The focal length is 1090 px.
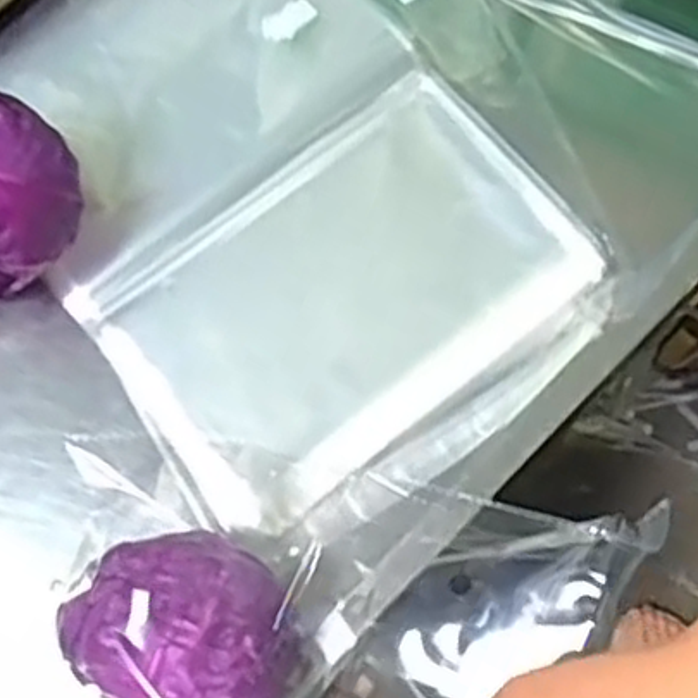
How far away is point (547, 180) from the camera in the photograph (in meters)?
0.667

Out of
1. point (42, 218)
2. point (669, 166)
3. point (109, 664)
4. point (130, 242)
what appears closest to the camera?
point (109, 664)

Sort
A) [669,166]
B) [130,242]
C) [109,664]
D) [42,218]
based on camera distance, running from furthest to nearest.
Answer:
[669,166]
[130,242]
[42,218]
[109,664]

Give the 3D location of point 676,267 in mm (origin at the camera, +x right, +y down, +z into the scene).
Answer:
(184, -45, 612)

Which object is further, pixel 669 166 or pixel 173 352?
pixel 669 166

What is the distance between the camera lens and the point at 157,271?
25.69 inches

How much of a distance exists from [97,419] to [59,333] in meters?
0.059

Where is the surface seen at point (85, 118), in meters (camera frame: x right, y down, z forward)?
(-0.160, -0.140, 0.679)

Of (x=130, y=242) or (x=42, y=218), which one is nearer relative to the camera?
(x=42, y=218)

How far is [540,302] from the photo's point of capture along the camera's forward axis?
25.30 inches

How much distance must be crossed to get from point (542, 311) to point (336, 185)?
14.6 cm

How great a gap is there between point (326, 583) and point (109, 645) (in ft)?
0.442

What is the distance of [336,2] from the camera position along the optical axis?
0.694 meters

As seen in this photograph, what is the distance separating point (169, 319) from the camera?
0.648m

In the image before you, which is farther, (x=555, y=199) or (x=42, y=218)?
(x=555, y=199)

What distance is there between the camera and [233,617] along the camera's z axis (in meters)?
0.508

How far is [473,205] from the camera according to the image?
0.659m

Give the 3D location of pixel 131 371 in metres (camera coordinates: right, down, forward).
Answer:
(-0.126, 0.013, 0.637)

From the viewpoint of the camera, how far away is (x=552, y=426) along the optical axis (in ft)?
1.955

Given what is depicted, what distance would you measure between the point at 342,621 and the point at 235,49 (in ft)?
1.168

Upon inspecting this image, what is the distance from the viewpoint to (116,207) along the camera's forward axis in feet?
2.169

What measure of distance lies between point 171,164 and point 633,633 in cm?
92.7

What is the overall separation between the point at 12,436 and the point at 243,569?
19.1cm
